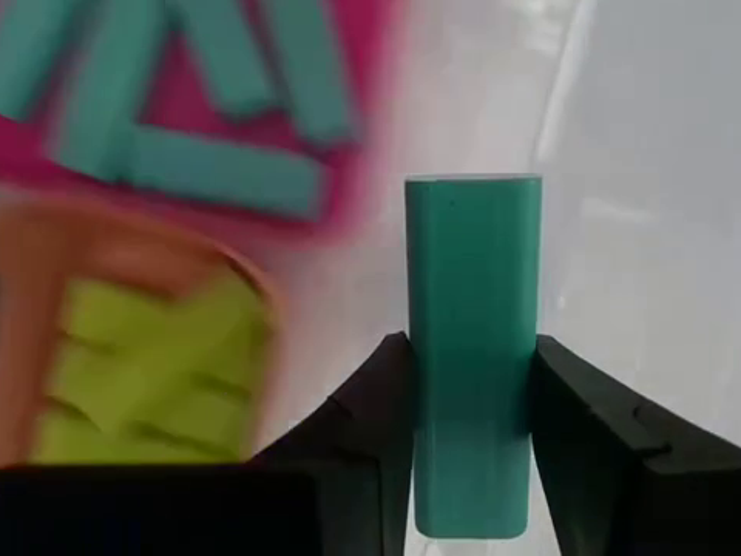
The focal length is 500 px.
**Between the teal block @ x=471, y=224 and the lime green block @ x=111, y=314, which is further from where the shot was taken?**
That would be the lime green block.

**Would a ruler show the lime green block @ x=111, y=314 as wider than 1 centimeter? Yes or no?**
Yes.

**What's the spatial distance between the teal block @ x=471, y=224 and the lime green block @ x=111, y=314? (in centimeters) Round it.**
Roughly 17 centimeters in a straight line.

